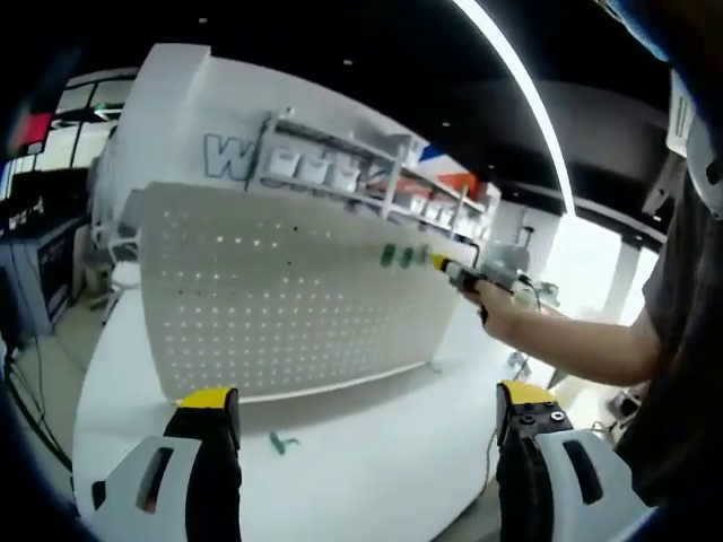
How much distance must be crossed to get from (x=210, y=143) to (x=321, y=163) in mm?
1267

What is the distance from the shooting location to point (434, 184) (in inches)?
126.31

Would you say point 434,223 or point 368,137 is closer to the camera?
point 368,137

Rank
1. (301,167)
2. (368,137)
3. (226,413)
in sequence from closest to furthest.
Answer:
(226,413) < (301,167) < (368,137)

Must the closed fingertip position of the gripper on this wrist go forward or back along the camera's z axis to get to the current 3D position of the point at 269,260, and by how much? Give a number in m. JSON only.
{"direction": "forward", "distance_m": 0.188}

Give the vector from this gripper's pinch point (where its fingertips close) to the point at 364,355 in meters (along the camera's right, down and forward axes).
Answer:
(0.002, 0.121, 0.379)

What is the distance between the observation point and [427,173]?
367.6cm

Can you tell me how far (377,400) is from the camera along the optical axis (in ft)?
1.608

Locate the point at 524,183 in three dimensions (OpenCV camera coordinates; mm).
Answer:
(3184, -1847, 3744)

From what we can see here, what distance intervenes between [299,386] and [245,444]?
0.563ft

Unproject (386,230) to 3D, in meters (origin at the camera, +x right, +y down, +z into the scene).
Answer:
(0.038, -0.078, 0.408)

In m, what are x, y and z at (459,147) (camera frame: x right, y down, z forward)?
(1.542, -2.104, 3.298)

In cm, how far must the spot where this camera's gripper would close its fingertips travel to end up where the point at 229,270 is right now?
24.6

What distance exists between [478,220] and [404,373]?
14.427 feet

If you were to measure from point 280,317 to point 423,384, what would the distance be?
42.7cm

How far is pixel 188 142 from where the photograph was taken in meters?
1.694

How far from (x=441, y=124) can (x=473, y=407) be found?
3.428 m

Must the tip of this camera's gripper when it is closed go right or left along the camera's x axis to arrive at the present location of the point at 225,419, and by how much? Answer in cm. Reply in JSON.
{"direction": "left", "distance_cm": 5.1}

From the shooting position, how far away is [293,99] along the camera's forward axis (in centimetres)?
211.9

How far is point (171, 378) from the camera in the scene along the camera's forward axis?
0.894 ft

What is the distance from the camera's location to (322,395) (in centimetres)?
45.9

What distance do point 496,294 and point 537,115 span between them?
95.08 inches

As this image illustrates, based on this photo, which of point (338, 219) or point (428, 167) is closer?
point (338, 219)

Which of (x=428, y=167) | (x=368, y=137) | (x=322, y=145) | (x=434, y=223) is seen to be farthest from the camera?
(x=428, y=167)

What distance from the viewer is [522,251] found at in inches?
12.17

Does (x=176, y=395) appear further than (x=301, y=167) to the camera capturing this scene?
No

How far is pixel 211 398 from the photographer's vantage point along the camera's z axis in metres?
0.079
